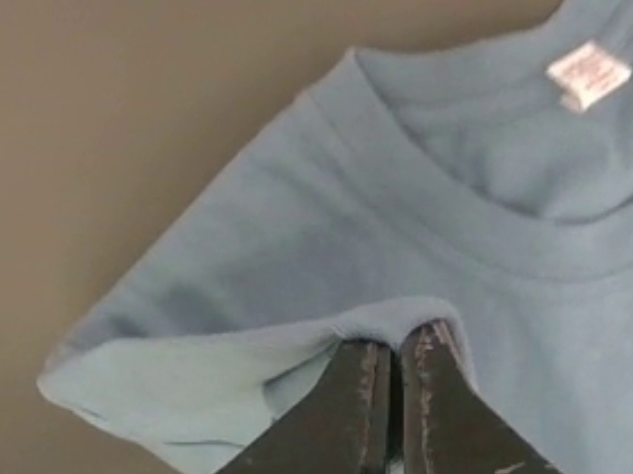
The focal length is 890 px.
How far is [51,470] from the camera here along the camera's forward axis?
0.319 metres

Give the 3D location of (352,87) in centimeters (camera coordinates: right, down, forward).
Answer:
(1.3, -5.4, 31.9)

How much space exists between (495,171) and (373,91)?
0.054 meters

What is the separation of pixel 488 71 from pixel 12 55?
0.561 ft

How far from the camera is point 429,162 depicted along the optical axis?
323 millimetres

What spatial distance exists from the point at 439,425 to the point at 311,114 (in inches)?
9.14

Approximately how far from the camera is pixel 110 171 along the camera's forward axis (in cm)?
32.2

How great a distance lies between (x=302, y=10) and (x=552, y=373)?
0.164 metres

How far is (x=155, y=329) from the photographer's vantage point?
0.320 metres

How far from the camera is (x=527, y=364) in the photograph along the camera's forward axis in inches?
12.82

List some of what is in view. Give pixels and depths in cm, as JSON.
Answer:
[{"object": "collar", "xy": [586, 168], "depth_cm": 32.7}]

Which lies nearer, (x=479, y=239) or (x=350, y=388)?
(x=350, y=388)

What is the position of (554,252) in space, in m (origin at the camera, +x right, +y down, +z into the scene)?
(0.089, 0.006, 0.326)

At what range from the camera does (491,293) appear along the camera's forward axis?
0.325m

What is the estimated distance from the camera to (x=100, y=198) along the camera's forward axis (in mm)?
321

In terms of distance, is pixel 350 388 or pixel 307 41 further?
pixel 307 41

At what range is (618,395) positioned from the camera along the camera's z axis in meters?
0.328
